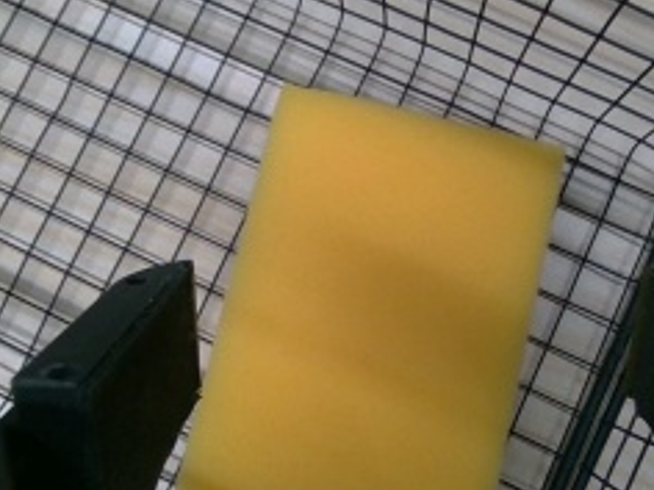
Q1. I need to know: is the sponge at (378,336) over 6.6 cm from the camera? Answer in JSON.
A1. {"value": true}

